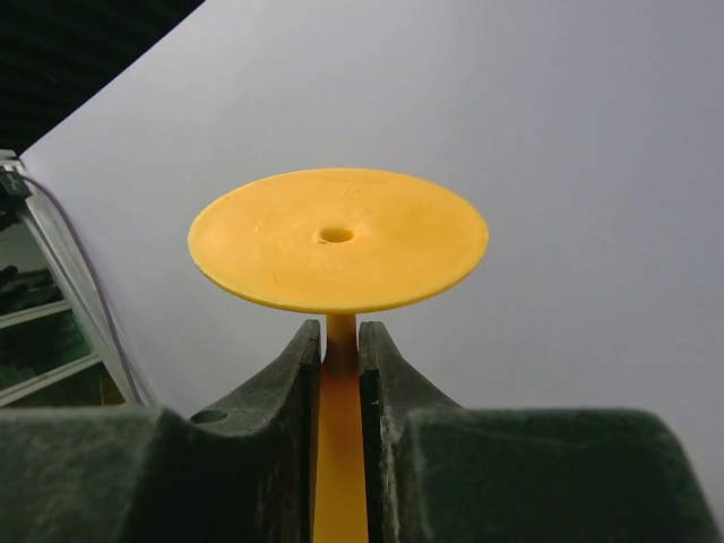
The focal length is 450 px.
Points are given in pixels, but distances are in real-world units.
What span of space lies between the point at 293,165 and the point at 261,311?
206 mm

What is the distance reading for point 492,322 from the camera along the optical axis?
561mm

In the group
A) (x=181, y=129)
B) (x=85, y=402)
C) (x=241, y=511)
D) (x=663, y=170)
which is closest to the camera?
(x=241, y=511)

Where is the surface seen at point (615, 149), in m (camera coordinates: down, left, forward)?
(-0.138, -0.280, 0.491)

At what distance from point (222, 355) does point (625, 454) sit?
2.219ft

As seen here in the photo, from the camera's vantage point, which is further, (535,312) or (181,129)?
(181,129)

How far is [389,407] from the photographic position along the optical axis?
0.251ft

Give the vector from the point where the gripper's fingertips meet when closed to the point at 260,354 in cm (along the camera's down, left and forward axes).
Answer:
(9.8, 14.2, 49.2)

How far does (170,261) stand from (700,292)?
68.5 centimetres

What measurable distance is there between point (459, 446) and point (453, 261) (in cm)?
7.3

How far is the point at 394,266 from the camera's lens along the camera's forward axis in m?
0.10

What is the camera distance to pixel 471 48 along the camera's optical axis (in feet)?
1.67

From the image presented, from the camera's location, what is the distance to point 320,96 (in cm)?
55.8

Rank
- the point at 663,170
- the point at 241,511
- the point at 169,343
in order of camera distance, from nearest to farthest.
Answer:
the point at 241,511, the point at 663,170, the point at 169,343

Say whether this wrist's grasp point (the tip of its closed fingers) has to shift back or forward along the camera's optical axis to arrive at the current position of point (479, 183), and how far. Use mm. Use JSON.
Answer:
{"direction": "forward", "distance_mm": 384}

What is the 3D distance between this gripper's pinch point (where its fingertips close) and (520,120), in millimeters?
450

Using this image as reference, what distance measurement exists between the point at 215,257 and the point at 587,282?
1.686ft

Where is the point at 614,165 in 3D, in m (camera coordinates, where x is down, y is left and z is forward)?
(-0.121, -0.281, 0.494)

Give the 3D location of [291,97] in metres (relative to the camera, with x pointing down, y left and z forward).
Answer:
(-0.224, 0.093, 0.567)

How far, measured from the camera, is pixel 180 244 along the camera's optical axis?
646 millimetres

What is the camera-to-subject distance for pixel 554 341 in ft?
1.79

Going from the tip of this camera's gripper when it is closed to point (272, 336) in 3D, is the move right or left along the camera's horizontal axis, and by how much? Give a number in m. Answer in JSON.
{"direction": "left", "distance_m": 0.123}

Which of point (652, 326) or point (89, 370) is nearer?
point (652, 326)

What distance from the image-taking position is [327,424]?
121 mm

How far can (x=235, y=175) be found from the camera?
605 millimetres

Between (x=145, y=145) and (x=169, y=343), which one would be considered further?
(x=169, y=343)

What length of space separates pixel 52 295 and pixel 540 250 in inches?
68.85
